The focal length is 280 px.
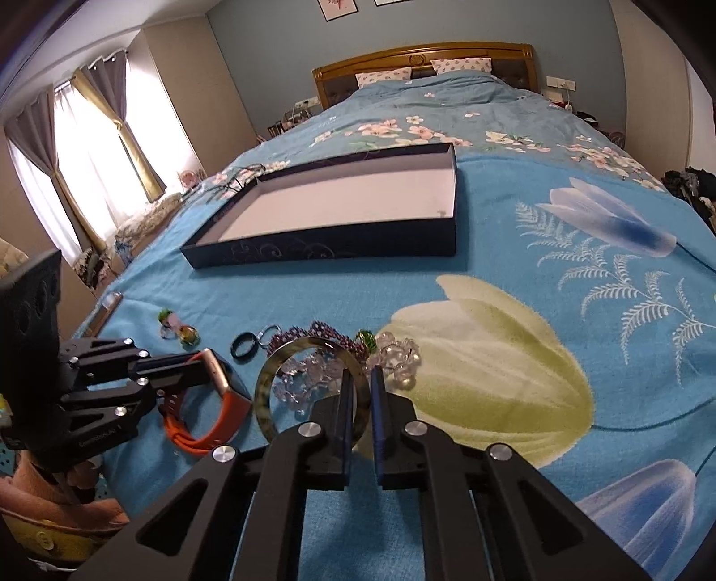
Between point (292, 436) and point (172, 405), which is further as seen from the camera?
point (172, 405)

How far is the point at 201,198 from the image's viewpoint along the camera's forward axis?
2.886ft

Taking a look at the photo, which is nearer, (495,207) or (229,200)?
(495,207)

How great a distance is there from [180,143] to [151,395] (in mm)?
2752

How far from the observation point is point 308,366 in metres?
0.142

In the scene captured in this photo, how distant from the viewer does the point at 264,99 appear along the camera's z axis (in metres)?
2.061

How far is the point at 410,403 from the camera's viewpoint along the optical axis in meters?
0.095

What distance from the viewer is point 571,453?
81 millimetres

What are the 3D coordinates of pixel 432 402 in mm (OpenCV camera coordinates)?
(34, 45, 123)

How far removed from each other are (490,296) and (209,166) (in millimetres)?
2741

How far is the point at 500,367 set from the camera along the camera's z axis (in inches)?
4.85

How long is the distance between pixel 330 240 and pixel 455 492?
0.187m

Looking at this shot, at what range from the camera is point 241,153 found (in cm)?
233.2

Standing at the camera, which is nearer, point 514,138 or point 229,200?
point 229,200

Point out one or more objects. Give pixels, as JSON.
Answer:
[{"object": "clear bead bracelet", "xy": [398, 353]}, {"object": "mottled bangle", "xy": [269, 385]}, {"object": "headboard", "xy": [425, 58]}]

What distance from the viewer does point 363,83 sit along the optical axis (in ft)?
5.191

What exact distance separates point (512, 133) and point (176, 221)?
96.2 cm

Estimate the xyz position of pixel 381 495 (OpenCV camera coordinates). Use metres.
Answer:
(0.009, 0.081, 0.099)
